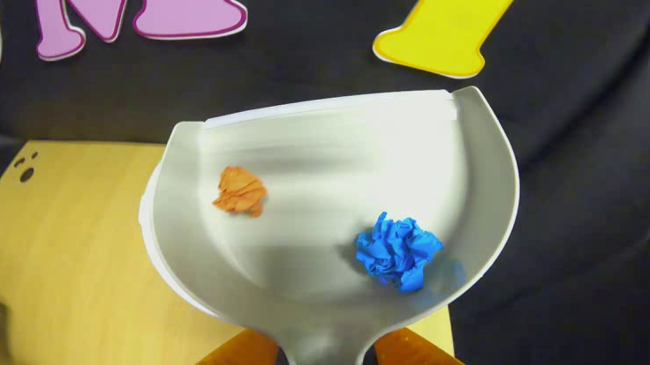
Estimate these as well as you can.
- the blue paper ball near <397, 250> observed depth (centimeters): 13.9
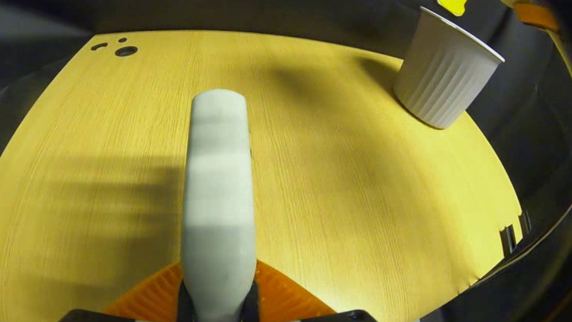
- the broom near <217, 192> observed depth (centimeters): 11.2
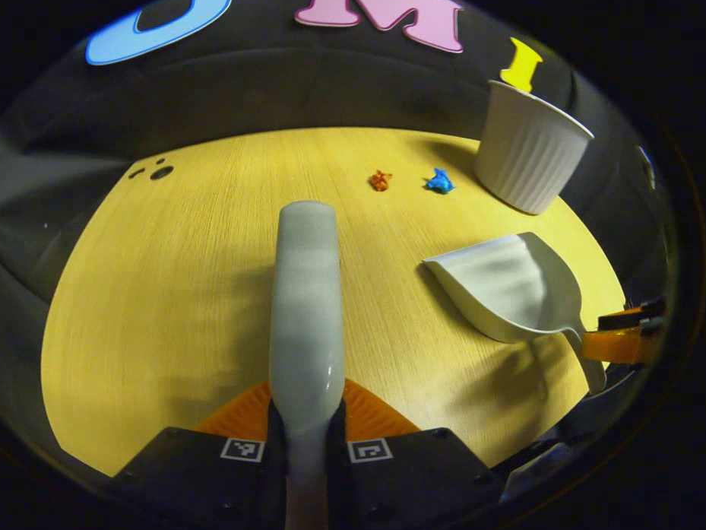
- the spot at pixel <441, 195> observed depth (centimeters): 37.1
